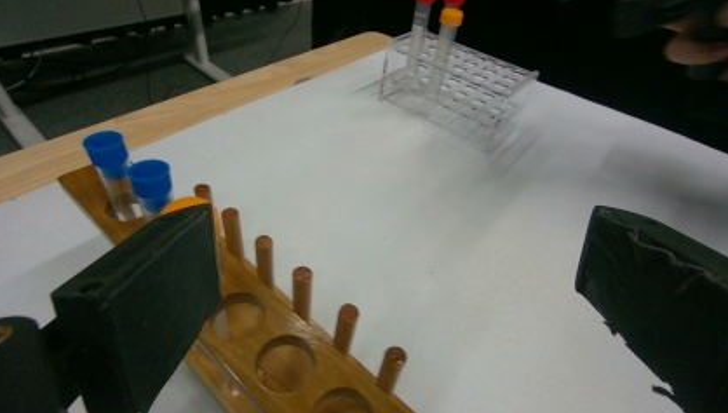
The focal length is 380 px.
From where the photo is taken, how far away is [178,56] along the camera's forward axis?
181.1cm

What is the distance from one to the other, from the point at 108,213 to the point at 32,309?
0.355 feet

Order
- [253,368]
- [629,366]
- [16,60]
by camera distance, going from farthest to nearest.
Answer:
[16,60]
[629,366]
[253,368]

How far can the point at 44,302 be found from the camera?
0.237m

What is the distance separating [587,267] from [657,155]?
0.493m

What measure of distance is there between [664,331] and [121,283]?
0.091m

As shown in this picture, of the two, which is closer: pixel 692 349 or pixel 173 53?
pixel 692 349

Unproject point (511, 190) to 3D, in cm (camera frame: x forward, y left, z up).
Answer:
(37.8, -14.7, 1.6)

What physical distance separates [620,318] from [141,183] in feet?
0.551

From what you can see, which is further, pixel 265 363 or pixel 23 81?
pixel 23 81

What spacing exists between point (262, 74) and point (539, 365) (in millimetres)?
487

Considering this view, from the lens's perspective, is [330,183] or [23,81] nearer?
[330,183]

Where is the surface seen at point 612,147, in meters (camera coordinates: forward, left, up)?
(0.463, -0.305, 0.073)

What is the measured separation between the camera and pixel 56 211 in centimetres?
29.1

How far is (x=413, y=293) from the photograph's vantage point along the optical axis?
0.903 feet

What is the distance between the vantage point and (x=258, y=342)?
0.149 m

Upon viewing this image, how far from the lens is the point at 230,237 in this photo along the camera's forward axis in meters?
0.222

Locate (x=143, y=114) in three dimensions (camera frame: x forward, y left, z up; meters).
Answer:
(0.434, 0.257, 0.108)

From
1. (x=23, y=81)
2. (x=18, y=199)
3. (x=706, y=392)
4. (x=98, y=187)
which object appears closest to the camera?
(x=706, y=392)

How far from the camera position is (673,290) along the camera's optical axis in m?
0.064

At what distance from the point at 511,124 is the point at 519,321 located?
0.287m

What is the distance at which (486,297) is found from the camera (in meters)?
0.281

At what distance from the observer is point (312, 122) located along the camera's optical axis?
42.4 cm
